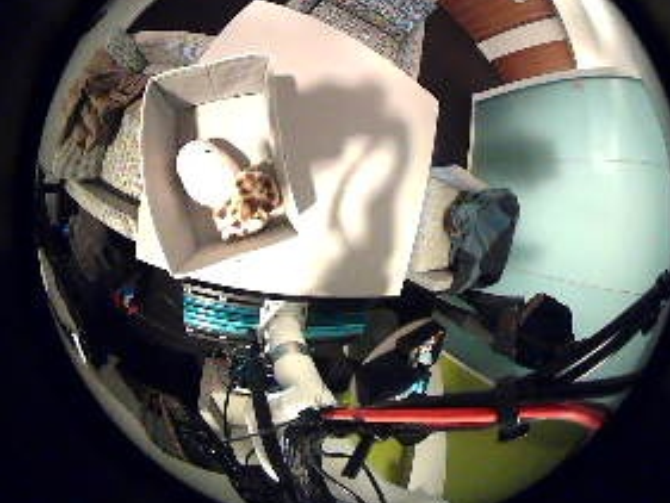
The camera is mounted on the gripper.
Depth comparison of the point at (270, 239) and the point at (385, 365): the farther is the point at (385, 365).
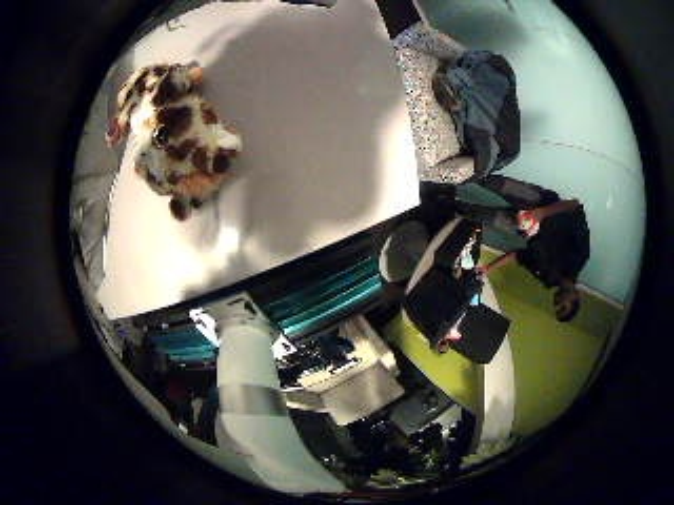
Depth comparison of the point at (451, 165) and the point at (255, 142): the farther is the point at (451, 165).
